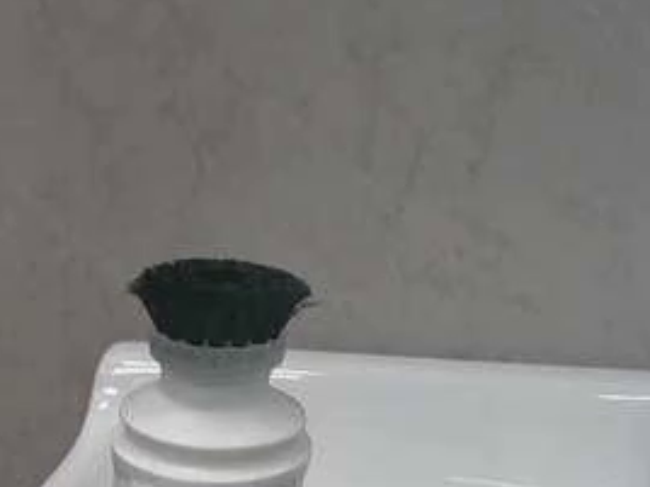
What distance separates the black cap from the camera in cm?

16.9 cm

